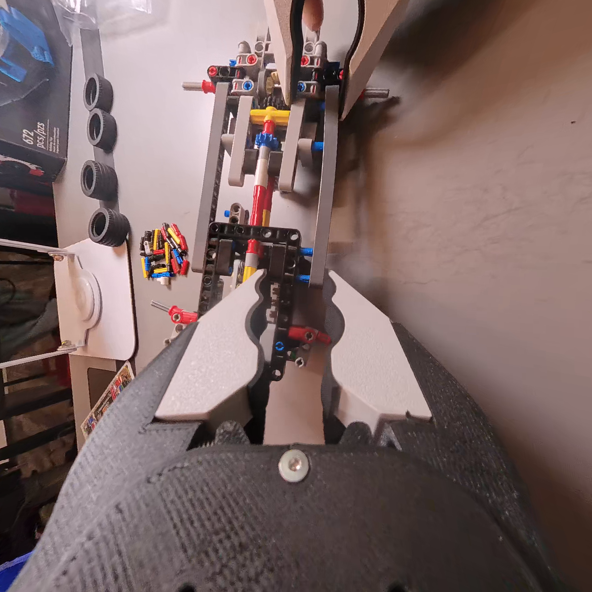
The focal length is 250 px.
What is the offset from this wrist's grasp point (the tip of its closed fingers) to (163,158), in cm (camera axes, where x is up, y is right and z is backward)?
(13.2, -14.1, -11.1)

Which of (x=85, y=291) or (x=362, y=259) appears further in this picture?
(x=85, y=291)

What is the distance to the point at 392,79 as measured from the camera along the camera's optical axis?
0.152m

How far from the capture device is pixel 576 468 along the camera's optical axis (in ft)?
0.399

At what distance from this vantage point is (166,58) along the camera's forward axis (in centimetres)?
25.2

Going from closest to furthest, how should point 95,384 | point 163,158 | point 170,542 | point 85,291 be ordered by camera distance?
1. point 170,542
2. point 163,158
3. point 85,291
4. point 95,384

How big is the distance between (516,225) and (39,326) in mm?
2175

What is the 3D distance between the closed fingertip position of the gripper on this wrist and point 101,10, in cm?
39.0

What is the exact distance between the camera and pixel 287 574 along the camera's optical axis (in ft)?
0.124

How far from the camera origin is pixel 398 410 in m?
0.064

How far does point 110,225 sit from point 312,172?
0.810 feet

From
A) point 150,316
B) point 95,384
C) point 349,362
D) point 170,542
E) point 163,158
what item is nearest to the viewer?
point 170,542

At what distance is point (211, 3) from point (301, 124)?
189 mm

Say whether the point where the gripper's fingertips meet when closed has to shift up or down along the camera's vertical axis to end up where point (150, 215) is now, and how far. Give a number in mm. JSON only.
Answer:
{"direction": "up", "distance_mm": 76}

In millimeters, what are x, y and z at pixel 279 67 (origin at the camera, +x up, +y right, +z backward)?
(122, -9, -133)

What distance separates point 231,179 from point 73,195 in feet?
1.238

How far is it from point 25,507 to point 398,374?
188.3 cm

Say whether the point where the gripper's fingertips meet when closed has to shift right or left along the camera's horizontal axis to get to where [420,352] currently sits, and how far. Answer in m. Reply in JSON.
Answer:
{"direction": "right", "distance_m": 0.041}

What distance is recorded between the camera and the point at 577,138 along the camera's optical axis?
4.54 inches

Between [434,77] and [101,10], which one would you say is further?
[101,10]

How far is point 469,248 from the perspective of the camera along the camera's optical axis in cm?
13.8

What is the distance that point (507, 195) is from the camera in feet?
0.423

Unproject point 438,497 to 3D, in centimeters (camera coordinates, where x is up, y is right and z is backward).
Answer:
(-3.7, 2.6, -4.6)

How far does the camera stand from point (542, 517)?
5.07 inches

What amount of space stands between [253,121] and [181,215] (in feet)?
0.467

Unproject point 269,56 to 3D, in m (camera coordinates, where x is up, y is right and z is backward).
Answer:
(0.147, -0.016, -0.152)

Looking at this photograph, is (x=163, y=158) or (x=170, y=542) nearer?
(x=170, y=542)
